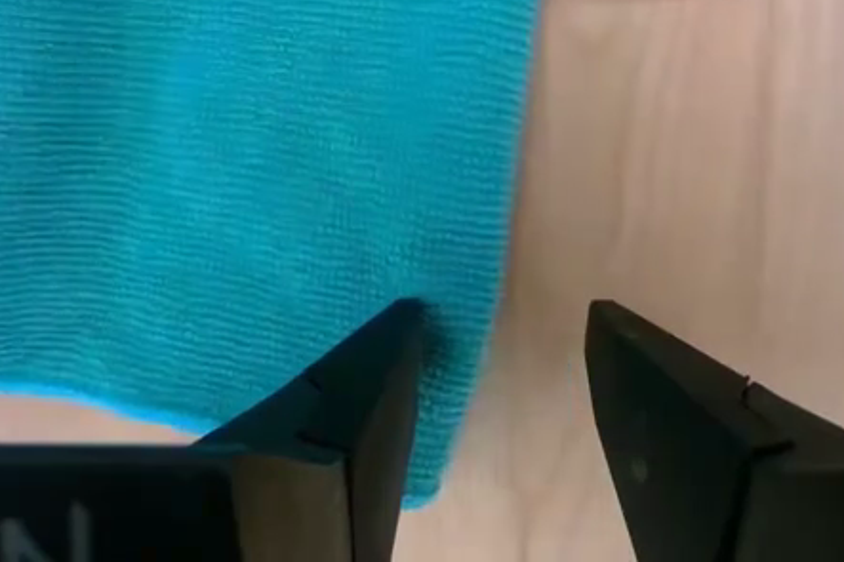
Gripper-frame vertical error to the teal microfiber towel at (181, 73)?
Up by 4.2 centimetres
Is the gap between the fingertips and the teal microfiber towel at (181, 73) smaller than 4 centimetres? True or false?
False
